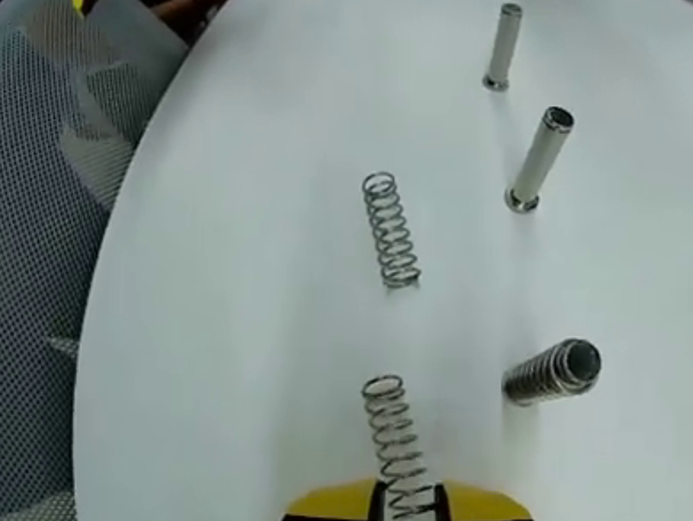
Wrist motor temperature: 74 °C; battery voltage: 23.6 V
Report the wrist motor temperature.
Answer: The wrist motor temperature is 74 °C.
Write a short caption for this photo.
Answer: Gripper at work among springs and metal pins
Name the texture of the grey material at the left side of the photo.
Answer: Fine mesh
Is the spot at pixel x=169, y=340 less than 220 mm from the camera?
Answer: yes
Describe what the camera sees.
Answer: A white table with a curved edge holds several metal springs and shiny metal pins standing upright, one of which has a spring around it. At the bottom, a yellow and black gripper is around one of the loose springs. Grey mesh material is visible beyond the table on the left.
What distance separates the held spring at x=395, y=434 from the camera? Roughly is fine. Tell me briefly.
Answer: 130 mm from the camera.
